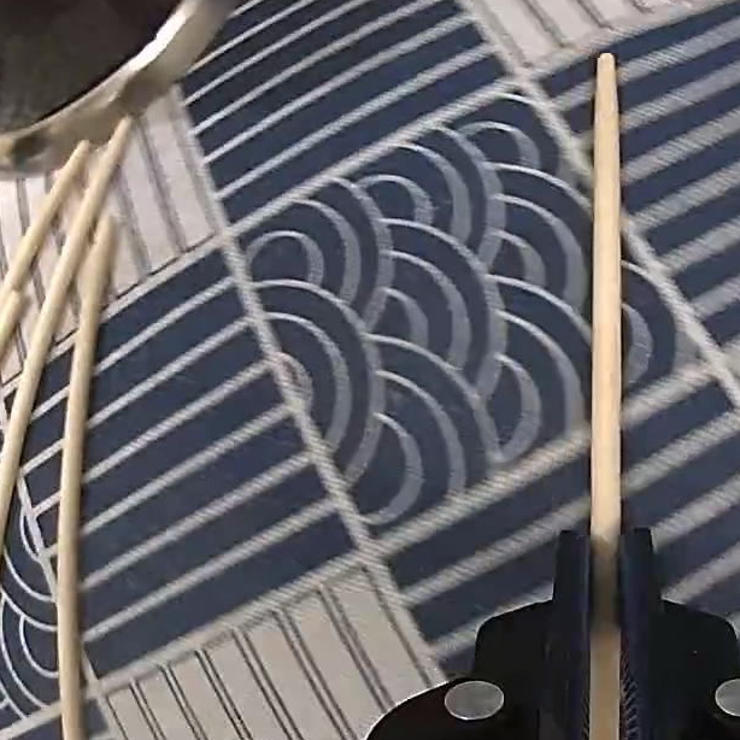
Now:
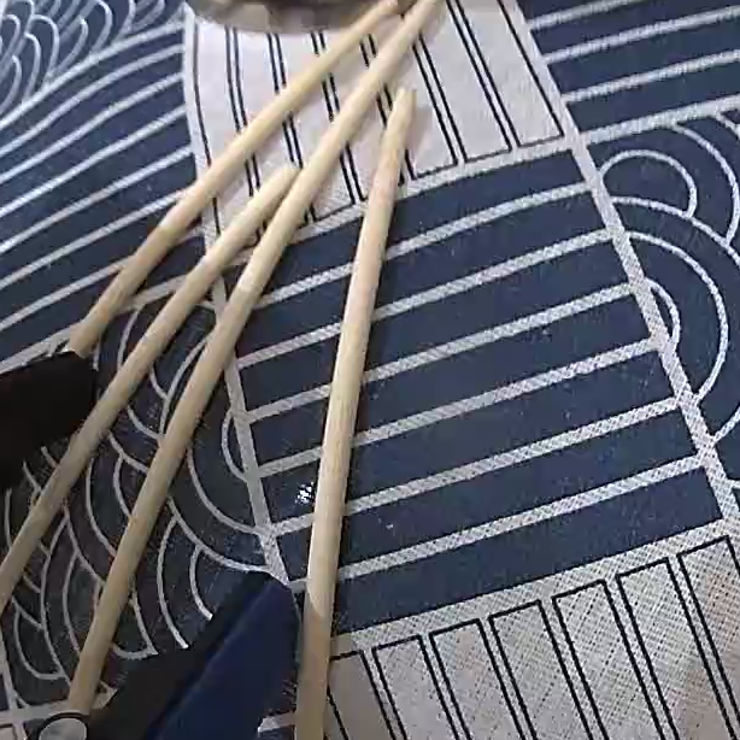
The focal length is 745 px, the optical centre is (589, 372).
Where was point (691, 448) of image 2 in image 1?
[327, 494]
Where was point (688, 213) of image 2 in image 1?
[313, 283]
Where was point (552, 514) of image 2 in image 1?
[228, 563]
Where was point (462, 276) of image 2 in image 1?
[147, 378]
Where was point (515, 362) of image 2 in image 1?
[190, 442]
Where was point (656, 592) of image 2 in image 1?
[314, 617]
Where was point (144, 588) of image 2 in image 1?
out of view
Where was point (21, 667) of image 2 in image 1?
out of view
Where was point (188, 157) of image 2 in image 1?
out of view
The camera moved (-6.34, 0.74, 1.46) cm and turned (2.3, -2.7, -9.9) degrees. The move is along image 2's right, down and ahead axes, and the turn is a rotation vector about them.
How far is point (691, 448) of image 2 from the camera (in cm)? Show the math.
Same point in image 1: (327, 494)
Lens distortion: too large to triangulate
Depth: about 12.0 cm
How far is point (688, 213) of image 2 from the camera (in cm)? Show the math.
Same point in image 1: (313, 283)
Lens distortion: too large to triangulate
Depth: about 13.2 cm
